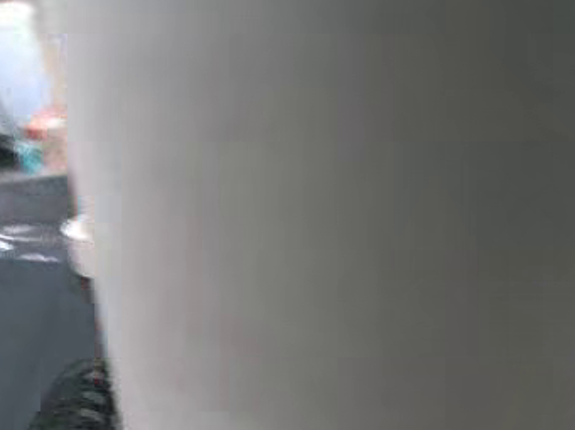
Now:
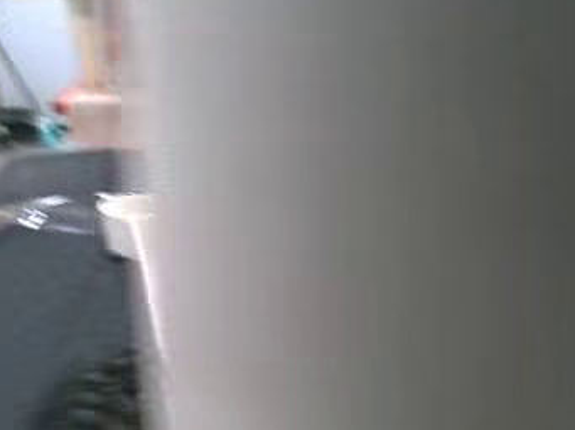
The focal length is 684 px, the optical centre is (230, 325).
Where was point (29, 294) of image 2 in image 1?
out of view
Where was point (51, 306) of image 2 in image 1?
[21, 336]
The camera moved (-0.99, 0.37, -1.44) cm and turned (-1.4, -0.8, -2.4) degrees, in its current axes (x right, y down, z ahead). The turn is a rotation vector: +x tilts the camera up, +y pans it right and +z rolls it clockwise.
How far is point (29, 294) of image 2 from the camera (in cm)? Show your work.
Same point in image 1: out of view, so can't triangulate
Estimated depth ≈ 50.6 cm
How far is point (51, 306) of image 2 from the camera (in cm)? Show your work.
Same point in image 1: (21, 336)
Lens distortion: small
With the camera's turn undone = (21, 336) rotated by (1.4, 0.8, 2.4) degrees = (31, 311)
Parallax in x = 31 - 51 = -20 px
Pixels from centre = 31 - 230 = -199 px
Depth = (focal length × move right - pixels from centre × move ahead) / parallax = (684 × (-0.99) - (-199) × (-1.44)) / (-20) = (-677.16 - 286.56) / (-20) = -963.72 / (-20) = 48.2 cm
